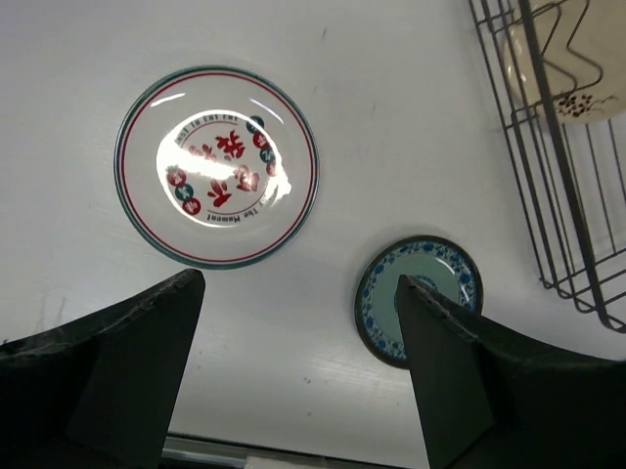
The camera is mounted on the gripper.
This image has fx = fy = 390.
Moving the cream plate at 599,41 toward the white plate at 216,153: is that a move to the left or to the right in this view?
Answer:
left
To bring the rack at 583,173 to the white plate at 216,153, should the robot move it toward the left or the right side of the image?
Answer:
left
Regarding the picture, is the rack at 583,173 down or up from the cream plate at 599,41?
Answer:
down
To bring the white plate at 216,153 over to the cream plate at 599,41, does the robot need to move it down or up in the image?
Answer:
up
